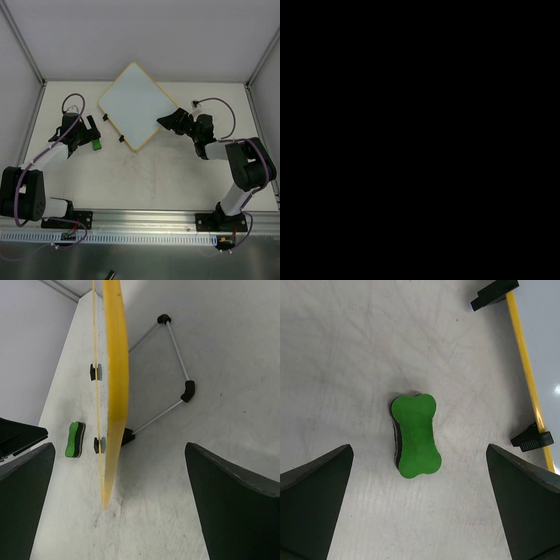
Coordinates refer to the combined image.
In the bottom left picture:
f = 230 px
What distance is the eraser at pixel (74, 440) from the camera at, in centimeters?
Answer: About 44.6cm
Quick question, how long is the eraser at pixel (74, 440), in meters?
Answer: About 0.072m
